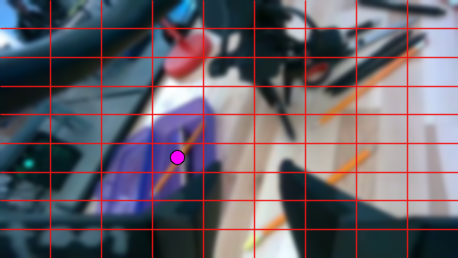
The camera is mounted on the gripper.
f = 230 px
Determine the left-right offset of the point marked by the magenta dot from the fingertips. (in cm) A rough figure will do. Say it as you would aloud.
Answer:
eleven centimetres left
